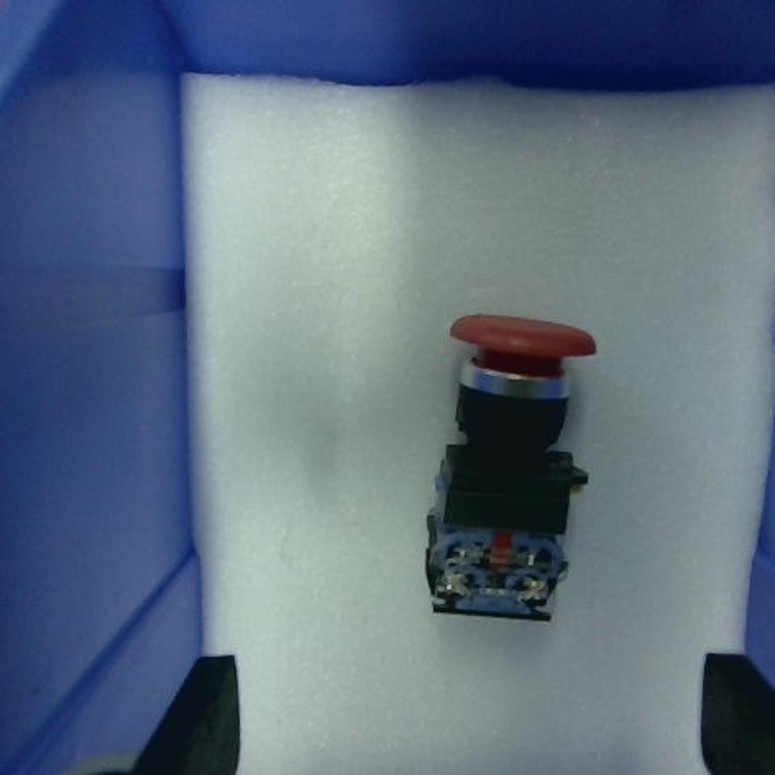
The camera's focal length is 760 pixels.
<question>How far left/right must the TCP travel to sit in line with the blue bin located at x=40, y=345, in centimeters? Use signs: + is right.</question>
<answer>-8.3</answer>
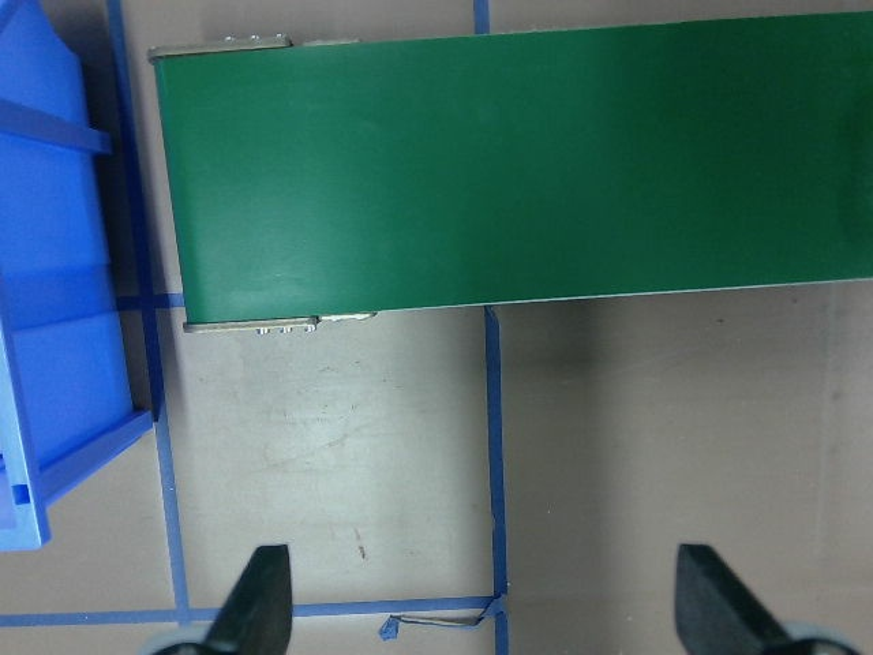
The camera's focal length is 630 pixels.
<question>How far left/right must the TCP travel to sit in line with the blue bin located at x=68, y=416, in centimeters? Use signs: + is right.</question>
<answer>-23.1</answer>
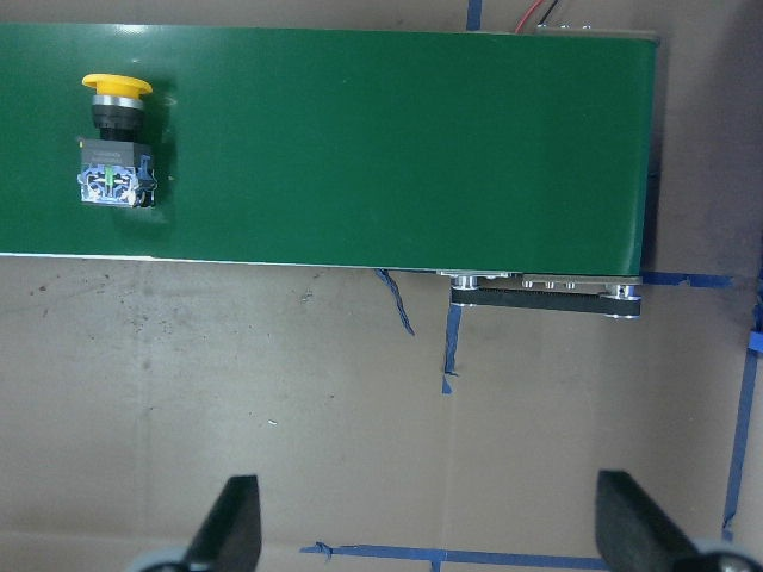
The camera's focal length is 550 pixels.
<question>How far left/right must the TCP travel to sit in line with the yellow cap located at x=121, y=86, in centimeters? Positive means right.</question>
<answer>-17.6</answer>
